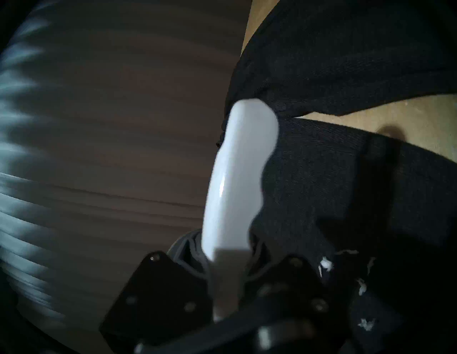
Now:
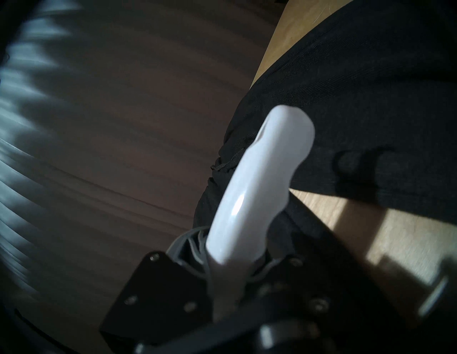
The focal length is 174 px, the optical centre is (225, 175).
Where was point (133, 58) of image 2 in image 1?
[111, 58]
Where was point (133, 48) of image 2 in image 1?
[109, 47]
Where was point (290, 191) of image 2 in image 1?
[327, 121]
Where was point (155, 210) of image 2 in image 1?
[165, 206]
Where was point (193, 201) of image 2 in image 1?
[201, 189]
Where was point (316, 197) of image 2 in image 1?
[361, 114]
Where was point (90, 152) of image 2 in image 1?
[88, 162]
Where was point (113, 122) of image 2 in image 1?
[103, 127]
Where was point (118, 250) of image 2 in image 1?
[136, 253]
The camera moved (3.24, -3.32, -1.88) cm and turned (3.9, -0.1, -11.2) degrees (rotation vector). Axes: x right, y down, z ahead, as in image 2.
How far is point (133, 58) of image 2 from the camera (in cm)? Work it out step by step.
Match in image 1: (111, 58)
Lens distortion: too large to triangulate
Depth by eye ≈ 91.7 cm
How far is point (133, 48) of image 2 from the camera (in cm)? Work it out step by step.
Match in image 1: (109, 47)
Lens distortion: too large to triangulate
Depth by eye ≈ 89.5 cm
